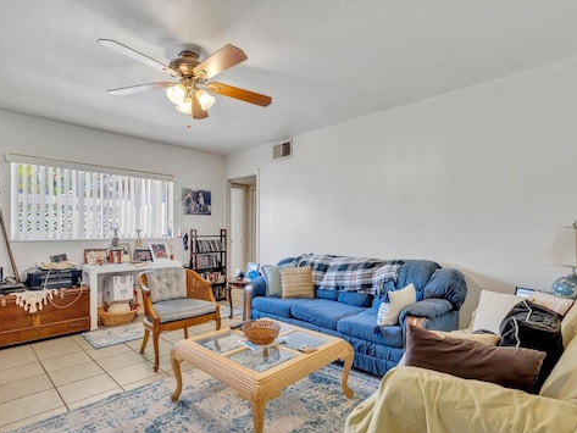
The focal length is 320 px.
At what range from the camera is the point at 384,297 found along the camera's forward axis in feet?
10.0

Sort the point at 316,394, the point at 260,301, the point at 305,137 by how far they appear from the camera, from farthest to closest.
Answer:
the point at 305,137
the point at 260,301
the point at 316,394

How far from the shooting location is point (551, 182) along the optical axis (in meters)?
2.68

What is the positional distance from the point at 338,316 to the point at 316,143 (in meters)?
2.44

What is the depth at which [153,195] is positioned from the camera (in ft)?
16.2

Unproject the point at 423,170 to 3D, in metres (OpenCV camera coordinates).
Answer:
(1.44, -0.48, 3.43)

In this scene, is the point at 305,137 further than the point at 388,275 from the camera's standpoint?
Yes

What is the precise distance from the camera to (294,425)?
76.7 inches

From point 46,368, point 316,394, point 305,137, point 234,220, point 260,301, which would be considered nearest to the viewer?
point 316,394

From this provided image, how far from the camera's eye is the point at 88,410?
2.11m

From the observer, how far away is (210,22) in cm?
212

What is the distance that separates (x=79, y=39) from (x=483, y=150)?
3.43 meters

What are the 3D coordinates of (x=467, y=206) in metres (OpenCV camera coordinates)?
(1.74, -0.09, 3.12)

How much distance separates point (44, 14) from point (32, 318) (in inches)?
118

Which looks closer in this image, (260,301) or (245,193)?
(260,301)

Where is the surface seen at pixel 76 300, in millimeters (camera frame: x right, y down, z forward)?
(-2475, 989, 3717)

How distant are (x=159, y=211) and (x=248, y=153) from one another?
1.73 m

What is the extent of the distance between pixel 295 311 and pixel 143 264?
2.37 meters

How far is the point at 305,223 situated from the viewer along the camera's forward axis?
4.59 m

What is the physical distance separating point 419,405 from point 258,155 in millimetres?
4799

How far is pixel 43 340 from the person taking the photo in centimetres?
350

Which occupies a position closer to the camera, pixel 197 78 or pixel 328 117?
pixel 197 78

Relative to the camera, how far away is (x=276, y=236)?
503 cm
